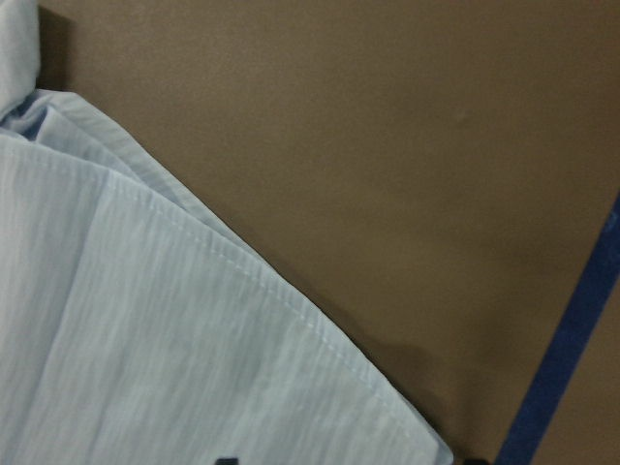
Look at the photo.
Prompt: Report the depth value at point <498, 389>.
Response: about 14.4 centimeters

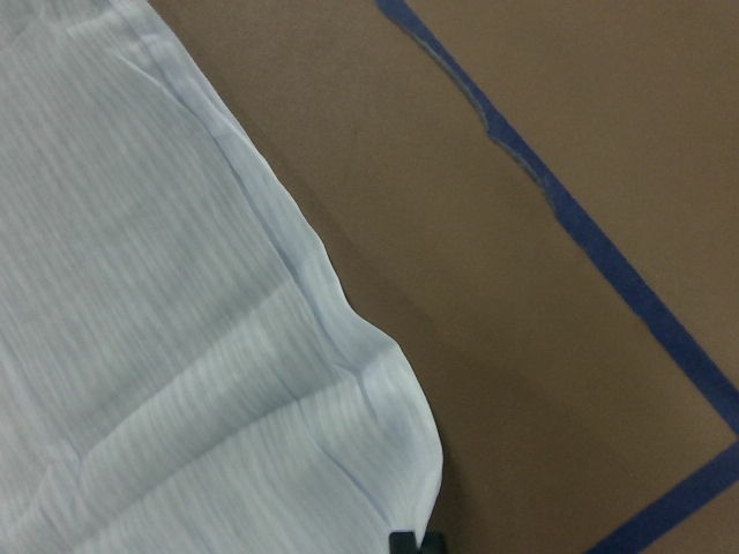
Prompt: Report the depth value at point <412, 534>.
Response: about 15.6 centimeters

